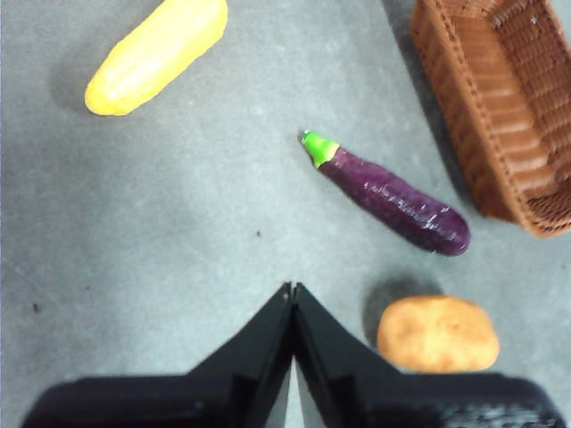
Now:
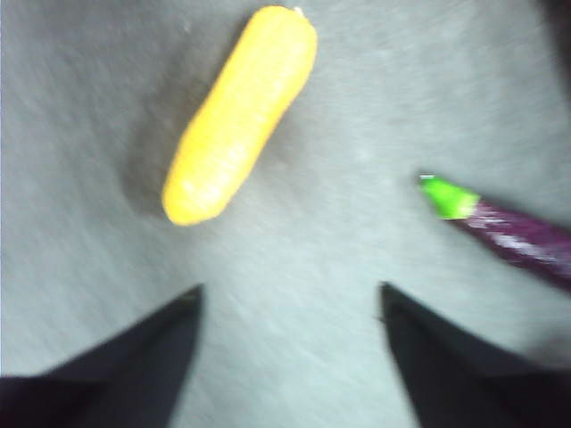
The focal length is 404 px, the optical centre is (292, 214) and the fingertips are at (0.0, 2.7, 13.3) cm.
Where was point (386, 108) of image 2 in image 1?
[280, 84]
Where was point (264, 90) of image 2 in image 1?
[184, 26]
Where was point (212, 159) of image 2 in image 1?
[135, 59]
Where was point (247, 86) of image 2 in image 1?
[171, 19]
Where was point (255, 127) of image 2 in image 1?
[174, 49]
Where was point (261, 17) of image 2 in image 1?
out of view
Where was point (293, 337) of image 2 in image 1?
[180, 233]
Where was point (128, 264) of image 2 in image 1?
[40, 143]
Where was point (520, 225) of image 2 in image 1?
[370, 168]
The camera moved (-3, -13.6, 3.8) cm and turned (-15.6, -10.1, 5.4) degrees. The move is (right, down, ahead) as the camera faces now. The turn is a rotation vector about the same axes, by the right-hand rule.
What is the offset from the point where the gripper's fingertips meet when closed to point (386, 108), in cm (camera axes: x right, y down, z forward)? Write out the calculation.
Same point in image 1: (280, 84)
Lens distortion: small
With the camera's turn undone = (280, 84) rotated by (15.6, 10.1, -5.4) degrees = (336, -56)
Shift in y = -56 - 108 = -164 px
Pixels from centre = -56 - 214 = -270 px
Depth = (focal length * move down - pixels from centre * move ahead) / shift = (404 * (-13.6) - (-270) * 3.8) / (-164) = (-5494.4 - (-1026)) / (-164) = -4468.4 / (-164) = 27.2 cm
Right of the camera = (x - centre x) * depth / focal length = (386 - 292) * 27.2 / 404 = 6.3 cm
Down from the camera = (y - centre y) * depth / focal length = (108 - 214) * 27.2 / 404 = -7.1 cm
From the fingertips = (right, down, depth) - fingertips = (6.3, -7.1, 27.2) - (0.0, 2.7, 13.3) = (6.3, -9.8, 13.9) cm
Between the fingers? no
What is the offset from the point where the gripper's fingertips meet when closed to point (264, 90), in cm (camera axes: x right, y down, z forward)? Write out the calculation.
Same point in image 1: (184, 26)
Lens distortion: small
With the camera's turn undone = (184, 26) rotated by (15.6, 10.1, -5.4) degrees = (220, -110)
Shift in y = -110 - 90 = -200 px
Pixels from centre = -110 - 214 = -324 px
Depth = (focal length * move down - pixels from centre * move ahead) / shift = (404 * (-13.6) - (-324) * 3.8) / (-200) = (-5494.4 - (-1231.2)) / (-200) = -4263.2 / (-200) = 21.3 cm
Right of the camera = (x - centre x) * depth / focal length = (264 - 292) * 21.3 / 404 = -1.5 cm
Down from the camera = (y - centre y) * depth / focal length = (90 - 214) * 21.3 / 404 = -6.5 cm
From the fingertips = (right, down, depth) - fingertips = (-1.5, -6.5, 21.3) - (0.0, 2.7, 13.3) = (-1.5, -9.2, 8.0) cm
Between the fingers? no
